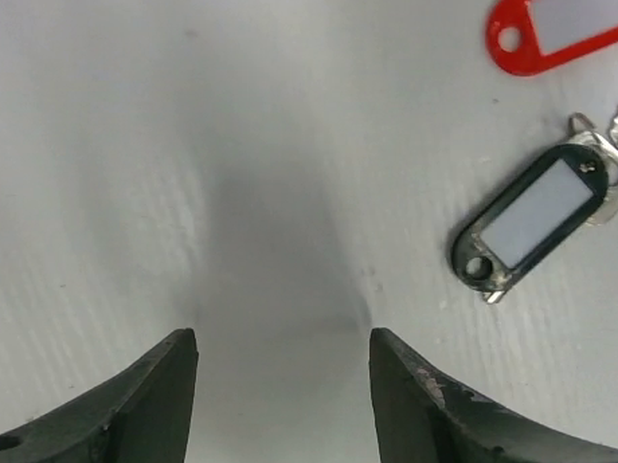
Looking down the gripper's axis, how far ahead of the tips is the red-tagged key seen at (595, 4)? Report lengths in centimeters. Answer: The red-tagged key seen at (595, 4) is 5.4 cm ahead.
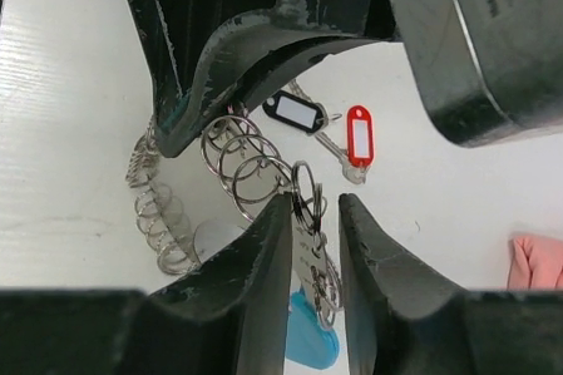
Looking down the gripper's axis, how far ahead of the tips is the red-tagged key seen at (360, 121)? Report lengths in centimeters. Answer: The red-tagged key seen at (360, 121) is 17.3 cm ahead.
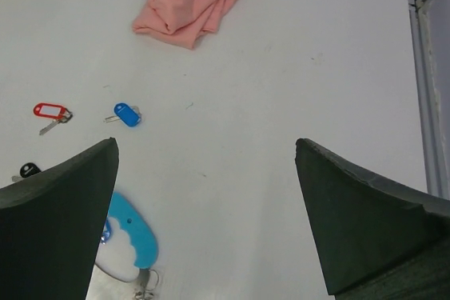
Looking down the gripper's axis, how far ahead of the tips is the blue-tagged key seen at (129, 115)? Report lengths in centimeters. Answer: The blue-tagged key seen at (129, 115) is 20.4 cm ahead.
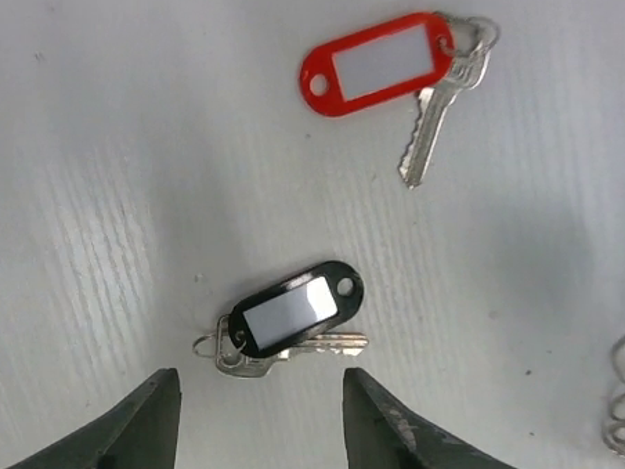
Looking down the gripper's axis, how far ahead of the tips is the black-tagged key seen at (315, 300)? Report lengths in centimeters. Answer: The black-tagged key seen at (315, 300) is 3.9 cm ahead.
